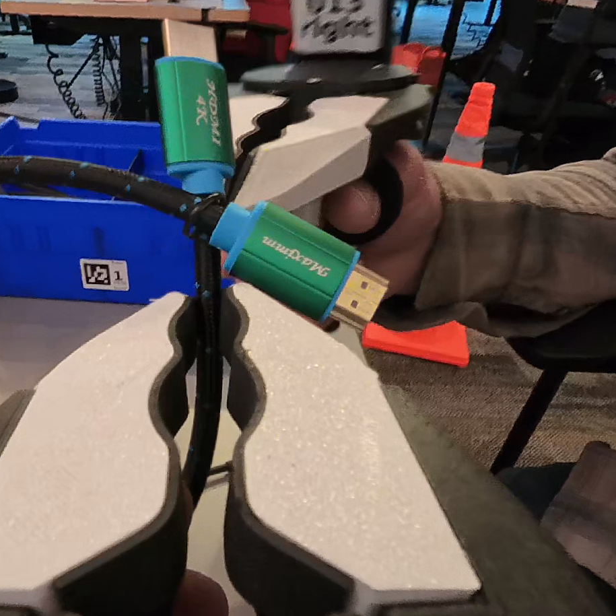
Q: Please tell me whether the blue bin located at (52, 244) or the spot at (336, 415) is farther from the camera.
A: Looks like the blue bin located at (52, 244).
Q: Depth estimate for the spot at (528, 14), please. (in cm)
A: 248.6 centimetres, roughly.
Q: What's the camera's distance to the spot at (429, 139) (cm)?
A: Its depth is about 349.0 centimetres.
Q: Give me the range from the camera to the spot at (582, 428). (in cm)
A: The spot at (582, 428) sits about 149.9 centimetres away.
